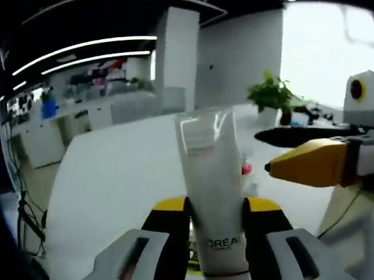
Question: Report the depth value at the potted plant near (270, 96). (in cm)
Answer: approx. 83.5 cm

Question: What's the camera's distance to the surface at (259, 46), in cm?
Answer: approx. 194.9 cm

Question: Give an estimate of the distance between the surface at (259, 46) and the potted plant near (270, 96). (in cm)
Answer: approx. 188.0 cm

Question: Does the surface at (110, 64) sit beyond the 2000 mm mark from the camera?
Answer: yes

